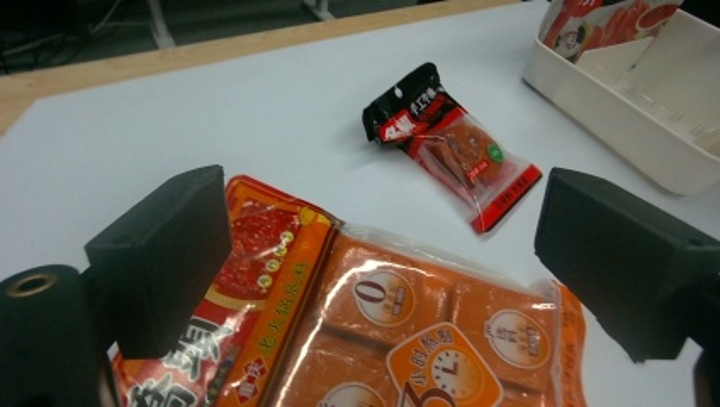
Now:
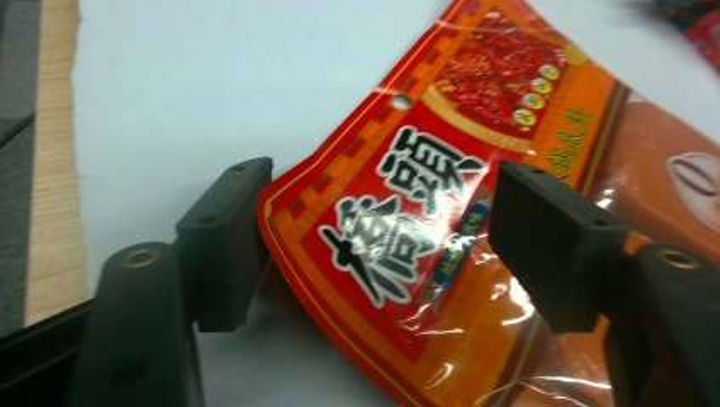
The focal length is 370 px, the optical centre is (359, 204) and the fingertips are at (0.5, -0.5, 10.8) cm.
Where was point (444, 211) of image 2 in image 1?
[203, 373]
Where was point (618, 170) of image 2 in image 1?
[320, 303]
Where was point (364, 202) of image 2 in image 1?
[147, 384]
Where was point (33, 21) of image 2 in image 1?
out of view
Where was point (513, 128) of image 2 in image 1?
[256, 292]
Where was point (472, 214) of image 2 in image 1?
[222, 369]
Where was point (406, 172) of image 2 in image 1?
[178, 350]
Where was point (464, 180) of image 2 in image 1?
[218, 345]
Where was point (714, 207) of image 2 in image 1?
[383, 308]
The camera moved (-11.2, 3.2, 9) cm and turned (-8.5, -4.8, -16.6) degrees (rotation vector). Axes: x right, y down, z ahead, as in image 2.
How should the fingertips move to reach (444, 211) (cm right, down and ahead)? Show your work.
In image 1: (203, 373)
Lens distortion: small
Without the rotation = (203, 373) rotated by (8.5, 4.8, 16.6) degrees = (213, 264)
Disparity in x = 213 - 444 = -231 px
Pixels from centre = 213 - 359 = -146 px
Depth = (focal length * move right - pixels from centre * move ahead) / disparity = (370 * (-11.2) - (-146) * 9) / (-231) = (-4144 - (-1314)) / (-231) = -2830 / (-231) = 12.3 cm
Right of the camera = (x - centre x) * depth / focal length = (444 - 359) * 12.3 / 370 = 2.8 cm
Down from the camera = (y - centre y) * depth / focal length = (211 - 204) * 12.3 / 370 = 0.2 cm
From the fingertips = (right, down, depth) - fingertips = (2.8, 0.2, 12.3) - (0.5, -0.5, 10.8) = (2.3, 0.7, 1.5) cm
Between the fingers? maybe
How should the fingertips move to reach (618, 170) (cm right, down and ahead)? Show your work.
In image 1: (320, 303)
Lens distortion: small
Without the rotation = (320, 303) rotated by (8.5, 4.8, 16.6) degrees = (333, 236)
Disparity in x = 333 - 618 = -285 px
Pixels from centre = 333 - 359 = -26 px
Depth = (focal length * move right - pixels from centre * move ahead) / disparity = (370 * (-11.2) - (-26) * 9) / (-285) = (-4144 - (-234)) / (-285) = -3910 / (-285) = 13.7 cm
Right of the camera = (x - centre x) * depth / focal length = (618 - 359) * 13.7 / 370 = 9.6 cm
Down from the camera = (y - centre y) * depth / focal length = (170 - 204) * 13.7 / 370 = -1.3 cm
From the fingertips = (right, down, depth) - fingertips = (9.6, -1.3, 13.7) - (0.5, -0.5, 10.8) = (9.1, -0.8, 2.9) cm
Between the fingers? no
